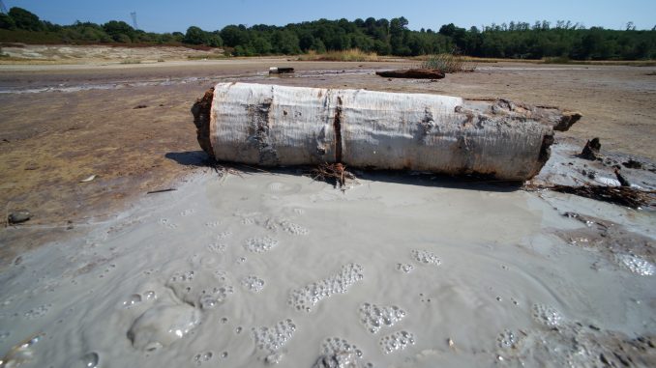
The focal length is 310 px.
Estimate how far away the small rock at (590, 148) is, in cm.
361.3
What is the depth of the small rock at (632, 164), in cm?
333.6
